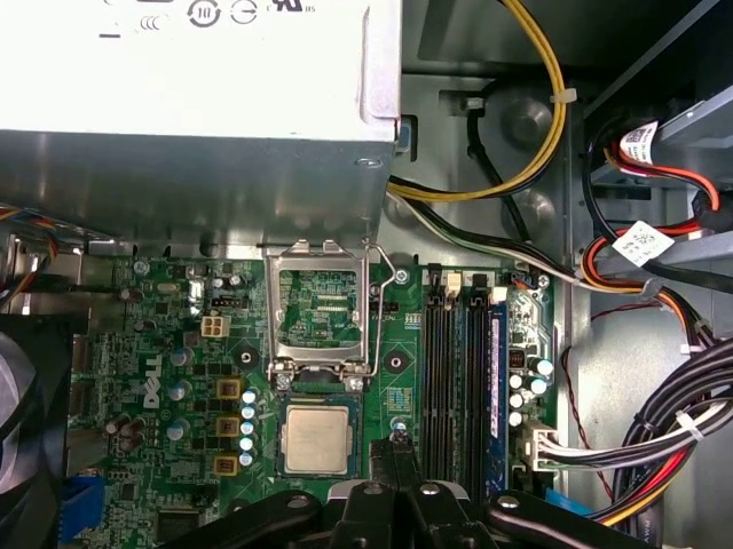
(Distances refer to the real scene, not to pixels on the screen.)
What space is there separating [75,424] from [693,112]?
0.982 ft

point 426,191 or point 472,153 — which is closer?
point 426,191

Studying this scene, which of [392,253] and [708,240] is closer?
[708,240]

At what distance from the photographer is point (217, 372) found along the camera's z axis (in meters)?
0.227

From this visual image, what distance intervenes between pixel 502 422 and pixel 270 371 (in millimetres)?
111

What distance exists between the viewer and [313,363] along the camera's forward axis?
0.726 ft

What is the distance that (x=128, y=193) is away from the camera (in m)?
0.142

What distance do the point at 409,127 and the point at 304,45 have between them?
165 millimetres

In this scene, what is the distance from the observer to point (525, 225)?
242mm

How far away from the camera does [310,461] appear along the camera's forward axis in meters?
0.219

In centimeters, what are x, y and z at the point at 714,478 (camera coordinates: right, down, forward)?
(18.8, 10.8, 24.3)

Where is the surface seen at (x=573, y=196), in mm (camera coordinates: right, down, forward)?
(111, -45, 242)

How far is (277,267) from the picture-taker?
0.684 ft

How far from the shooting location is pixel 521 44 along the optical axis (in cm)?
22.1

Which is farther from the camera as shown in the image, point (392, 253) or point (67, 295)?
point (392, 253)

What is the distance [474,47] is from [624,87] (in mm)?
73

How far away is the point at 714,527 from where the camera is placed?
239mm

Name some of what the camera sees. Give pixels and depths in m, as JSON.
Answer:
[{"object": "power supply", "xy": [194, 93], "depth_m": 0.093}, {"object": "socket", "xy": [278, 424], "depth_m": 0.222}, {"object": "cpu", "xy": [316, 439], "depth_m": 0.220}]
